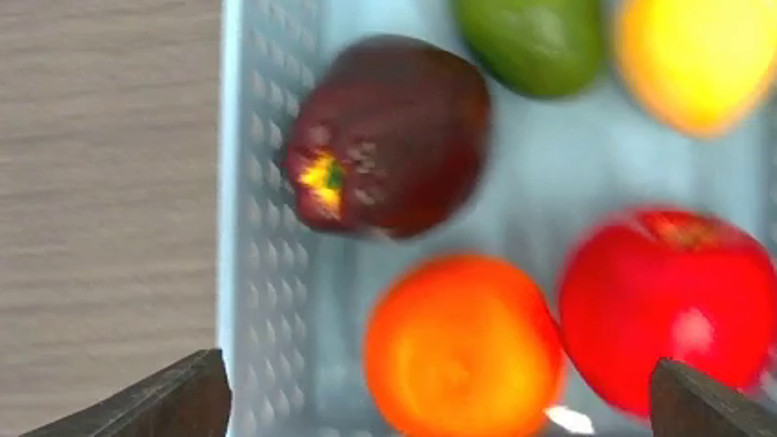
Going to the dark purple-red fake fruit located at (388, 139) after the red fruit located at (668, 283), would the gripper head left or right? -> left
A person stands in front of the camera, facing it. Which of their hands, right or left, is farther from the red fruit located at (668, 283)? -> right
